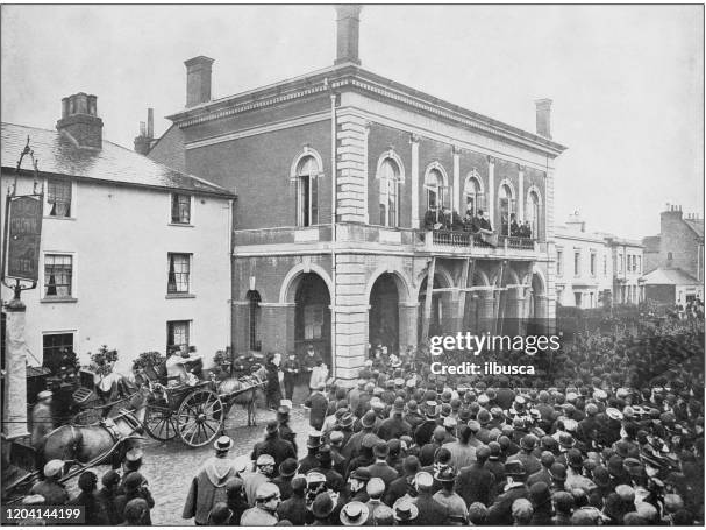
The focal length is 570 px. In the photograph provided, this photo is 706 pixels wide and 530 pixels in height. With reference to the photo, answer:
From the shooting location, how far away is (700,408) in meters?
10.7

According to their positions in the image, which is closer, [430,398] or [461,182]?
[430,398]

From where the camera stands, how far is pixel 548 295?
639 inches

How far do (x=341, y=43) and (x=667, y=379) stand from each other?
9.72 meters

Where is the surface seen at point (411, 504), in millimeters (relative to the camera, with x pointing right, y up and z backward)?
(728, -2999, -7118)

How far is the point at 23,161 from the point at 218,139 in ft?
19.9

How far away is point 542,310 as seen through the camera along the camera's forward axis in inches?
606

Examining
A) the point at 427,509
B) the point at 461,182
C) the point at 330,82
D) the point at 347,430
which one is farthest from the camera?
the point at 461,182

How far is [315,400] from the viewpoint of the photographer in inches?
454

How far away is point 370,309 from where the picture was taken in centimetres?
1469

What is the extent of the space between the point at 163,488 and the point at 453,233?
9.62 meters

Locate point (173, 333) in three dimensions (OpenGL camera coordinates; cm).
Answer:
(-408, -156, -1293)

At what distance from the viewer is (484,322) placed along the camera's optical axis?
13.1 metres

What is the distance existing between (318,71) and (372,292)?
5.72 m

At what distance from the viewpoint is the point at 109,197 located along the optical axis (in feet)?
40.1

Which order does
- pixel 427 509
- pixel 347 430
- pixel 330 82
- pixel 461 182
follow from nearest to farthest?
pixel 427 509 → pixel 347 430 → pixel 330 82 → pixel 461 182

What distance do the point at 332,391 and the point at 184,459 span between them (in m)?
3.21

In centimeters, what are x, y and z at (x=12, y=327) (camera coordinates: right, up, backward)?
(-607, -112, -1013)

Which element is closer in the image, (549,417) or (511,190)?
(549,417)

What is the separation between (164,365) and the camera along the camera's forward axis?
40.9 ft

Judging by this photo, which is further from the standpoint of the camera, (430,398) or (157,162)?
(157,162)

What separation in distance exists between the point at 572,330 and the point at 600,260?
8.49 ft

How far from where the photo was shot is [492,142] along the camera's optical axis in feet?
55.1
